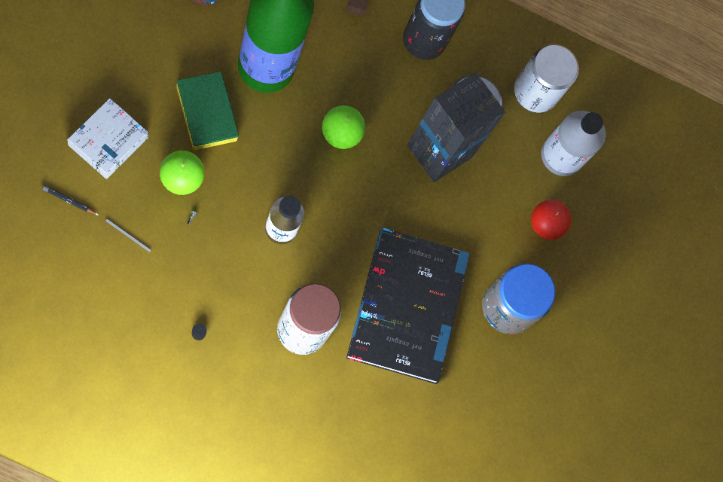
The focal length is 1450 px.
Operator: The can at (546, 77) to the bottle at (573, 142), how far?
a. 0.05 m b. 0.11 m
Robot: b
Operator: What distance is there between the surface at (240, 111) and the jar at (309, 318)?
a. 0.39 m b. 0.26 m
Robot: a
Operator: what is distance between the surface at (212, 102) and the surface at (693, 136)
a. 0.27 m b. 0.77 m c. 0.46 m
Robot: b
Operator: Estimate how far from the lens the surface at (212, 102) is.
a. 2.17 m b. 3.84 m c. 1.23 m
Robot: a
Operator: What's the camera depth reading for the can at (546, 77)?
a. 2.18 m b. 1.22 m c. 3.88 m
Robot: a
